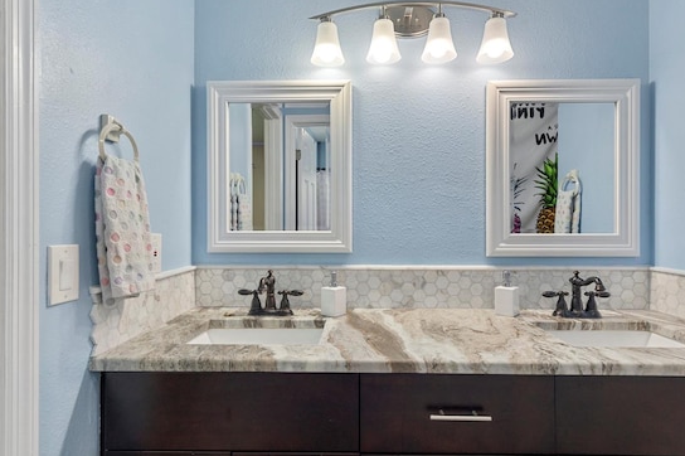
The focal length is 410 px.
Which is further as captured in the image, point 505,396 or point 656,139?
point 656,139

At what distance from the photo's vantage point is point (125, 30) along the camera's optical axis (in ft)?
3.75

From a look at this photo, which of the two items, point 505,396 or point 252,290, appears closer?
point 505,396

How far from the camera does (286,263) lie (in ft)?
5.18

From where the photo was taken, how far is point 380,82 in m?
1.57

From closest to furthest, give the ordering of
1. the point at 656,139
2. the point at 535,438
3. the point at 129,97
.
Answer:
1. the point at 535,438
2. the point at 129,97
3. the point at 656,139

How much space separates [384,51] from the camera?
1.49 m

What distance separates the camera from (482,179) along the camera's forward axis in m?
1.55

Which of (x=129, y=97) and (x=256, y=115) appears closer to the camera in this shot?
(x=129, y=97)

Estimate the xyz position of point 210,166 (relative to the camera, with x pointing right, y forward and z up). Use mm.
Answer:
(-501, 1586, 232)

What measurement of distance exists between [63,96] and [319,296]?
999mm

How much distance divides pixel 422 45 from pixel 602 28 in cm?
68

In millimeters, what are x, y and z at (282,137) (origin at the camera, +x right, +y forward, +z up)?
(-226, 1576, 342)

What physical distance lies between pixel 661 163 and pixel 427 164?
0.83m

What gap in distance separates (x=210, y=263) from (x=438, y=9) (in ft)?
4.23

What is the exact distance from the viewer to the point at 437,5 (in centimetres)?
153

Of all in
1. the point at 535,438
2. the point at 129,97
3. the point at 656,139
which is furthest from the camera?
the point at 656,139

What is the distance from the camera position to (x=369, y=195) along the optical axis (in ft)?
5.16

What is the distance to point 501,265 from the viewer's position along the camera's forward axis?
1538 mm

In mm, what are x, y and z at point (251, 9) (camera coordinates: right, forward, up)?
(-349, 1602, 837)

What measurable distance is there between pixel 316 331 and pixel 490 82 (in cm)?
111

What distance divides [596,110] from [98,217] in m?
1.66

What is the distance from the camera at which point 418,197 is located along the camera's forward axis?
5.13ft
